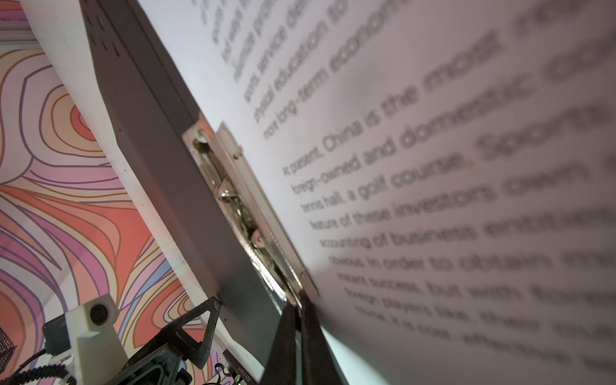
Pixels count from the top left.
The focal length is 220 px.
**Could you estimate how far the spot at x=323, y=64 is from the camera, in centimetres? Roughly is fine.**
4 cm

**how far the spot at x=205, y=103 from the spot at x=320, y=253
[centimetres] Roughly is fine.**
6 cm

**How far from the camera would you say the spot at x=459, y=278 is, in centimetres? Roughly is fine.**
4 cm

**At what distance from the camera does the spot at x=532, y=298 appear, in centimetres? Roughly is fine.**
3 cm

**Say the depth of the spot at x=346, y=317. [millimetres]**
76 mm

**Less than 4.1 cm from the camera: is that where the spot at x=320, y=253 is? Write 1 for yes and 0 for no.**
0

